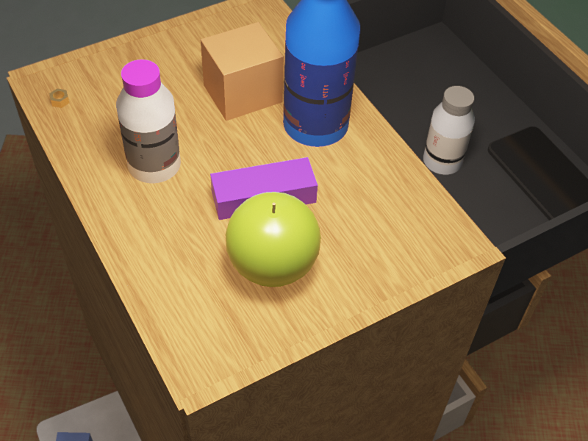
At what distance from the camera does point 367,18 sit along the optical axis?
0.984m

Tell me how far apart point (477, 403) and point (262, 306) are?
0.494 metres

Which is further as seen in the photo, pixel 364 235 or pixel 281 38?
pixel 281 38

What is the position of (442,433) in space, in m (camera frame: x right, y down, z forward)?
(0.190, 0.273, 1.084)

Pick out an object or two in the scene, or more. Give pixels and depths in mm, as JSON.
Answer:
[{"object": "block", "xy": [242, 70], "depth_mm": 749}]

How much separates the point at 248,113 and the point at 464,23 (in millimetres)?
361

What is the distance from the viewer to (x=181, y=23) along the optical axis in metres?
0.871

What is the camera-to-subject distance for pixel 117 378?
1.046 m

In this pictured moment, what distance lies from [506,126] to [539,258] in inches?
8.06

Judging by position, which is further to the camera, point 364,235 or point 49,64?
point 49,64

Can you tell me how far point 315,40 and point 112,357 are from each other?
19.43 inches

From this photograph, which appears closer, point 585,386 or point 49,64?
point 49,64

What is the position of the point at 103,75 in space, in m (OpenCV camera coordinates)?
(-0.185, -0.141, 0.821)

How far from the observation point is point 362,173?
0.755 meters

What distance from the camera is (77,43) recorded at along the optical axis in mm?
2903

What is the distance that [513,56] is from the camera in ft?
3.154

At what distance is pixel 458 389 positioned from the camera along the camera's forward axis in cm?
105.9

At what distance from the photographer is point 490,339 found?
2.976 feet
